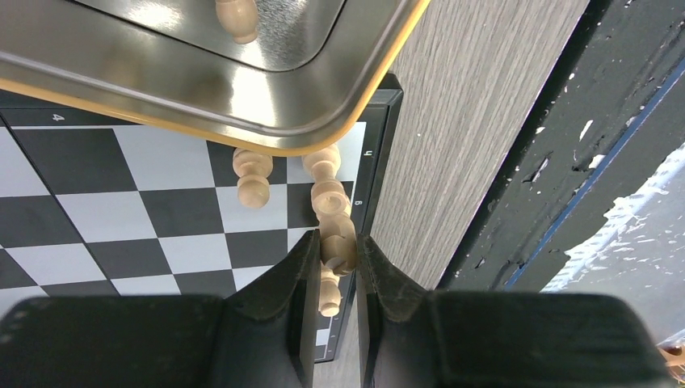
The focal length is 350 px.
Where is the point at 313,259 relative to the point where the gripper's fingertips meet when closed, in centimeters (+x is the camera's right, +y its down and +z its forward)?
(-0.6, 0.2, -3.7)

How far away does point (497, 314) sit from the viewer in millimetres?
33

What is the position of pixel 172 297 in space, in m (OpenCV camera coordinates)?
(-0.017, 0.010, 0.034)

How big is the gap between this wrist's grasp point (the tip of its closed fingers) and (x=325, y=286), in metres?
0.031

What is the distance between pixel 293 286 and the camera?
85mm

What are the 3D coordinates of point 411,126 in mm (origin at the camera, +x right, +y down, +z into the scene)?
(34, -34, 172)

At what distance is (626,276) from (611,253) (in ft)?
0.238

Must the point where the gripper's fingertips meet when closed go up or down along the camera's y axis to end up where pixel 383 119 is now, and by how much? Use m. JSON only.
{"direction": "up", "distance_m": 0.050}

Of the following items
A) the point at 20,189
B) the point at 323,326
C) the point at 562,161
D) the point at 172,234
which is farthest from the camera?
the point at 323,326

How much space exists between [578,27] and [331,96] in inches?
4.92

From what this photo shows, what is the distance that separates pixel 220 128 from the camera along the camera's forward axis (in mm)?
92

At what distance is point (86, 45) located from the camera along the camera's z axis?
0.309ft

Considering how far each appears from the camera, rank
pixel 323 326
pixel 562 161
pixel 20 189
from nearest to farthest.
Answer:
pixel 20 189 < pixel 562 161 < pixel 323 326

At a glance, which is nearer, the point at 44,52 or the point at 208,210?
the point at 44,52

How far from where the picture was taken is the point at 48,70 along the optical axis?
8.0cm

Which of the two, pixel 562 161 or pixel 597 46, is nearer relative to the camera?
pixel 597 46

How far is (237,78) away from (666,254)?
1.344 ft

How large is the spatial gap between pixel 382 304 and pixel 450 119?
0.125 meters

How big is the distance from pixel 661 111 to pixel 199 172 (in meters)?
0.242

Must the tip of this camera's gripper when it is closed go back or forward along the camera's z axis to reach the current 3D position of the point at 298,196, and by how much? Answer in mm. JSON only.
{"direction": "forward", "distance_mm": 19}

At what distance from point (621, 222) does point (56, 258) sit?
1.212ft

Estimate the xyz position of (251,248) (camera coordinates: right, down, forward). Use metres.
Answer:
(-0.049, 0.029, 0.189)

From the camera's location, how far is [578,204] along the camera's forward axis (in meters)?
0.241

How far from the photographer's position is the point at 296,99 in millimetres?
116

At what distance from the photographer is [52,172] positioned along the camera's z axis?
0.135 metres

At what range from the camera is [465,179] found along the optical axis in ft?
0.677

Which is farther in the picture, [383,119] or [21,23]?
[383,119]
